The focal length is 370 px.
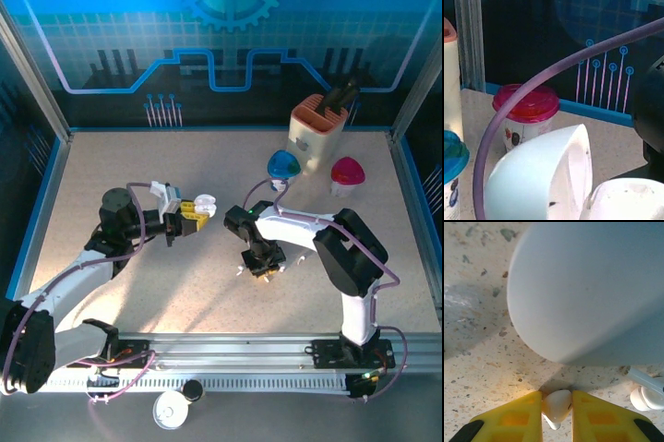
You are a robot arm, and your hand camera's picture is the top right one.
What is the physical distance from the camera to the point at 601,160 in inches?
24.09

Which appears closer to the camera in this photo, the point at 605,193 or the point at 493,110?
the point at 605,193

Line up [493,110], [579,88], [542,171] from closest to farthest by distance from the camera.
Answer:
[542,171]
[493,110]
[579,88]

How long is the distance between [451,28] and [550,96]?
0.510ft

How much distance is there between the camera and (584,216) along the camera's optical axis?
0.074 m

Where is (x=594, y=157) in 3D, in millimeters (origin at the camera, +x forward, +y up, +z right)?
(621, -80, 69)

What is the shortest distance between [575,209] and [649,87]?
123 mm

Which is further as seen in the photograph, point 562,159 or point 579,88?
point 579,88

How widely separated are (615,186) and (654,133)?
0.104 meters

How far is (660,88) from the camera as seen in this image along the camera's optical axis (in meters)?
0.178

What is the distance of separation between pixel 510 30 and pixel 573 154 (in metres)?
0.805

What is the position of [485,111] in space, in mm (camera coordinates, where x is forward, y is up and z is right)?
(771, -4, -131)

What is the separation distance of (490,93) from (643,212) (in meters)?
0.874

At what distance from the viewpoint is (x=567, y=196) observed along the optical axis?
0.072 m

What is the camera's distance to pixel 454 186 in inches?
16.76

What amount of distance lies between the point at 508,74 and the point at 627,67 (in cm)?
28.7

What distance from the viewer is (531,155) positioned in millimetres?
72

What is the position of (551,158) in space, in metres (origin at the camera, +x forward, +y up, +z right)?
(0.071, -0.009, 0.000)

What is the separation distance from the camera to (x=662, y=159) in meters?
0.204

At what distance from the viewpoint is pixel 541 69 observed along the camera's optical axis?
2.821 ft

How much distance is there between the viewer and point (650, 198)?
7.6 centimetres

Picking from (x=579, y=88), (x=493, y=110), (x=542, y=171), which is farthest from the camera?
(x=579, y=88)
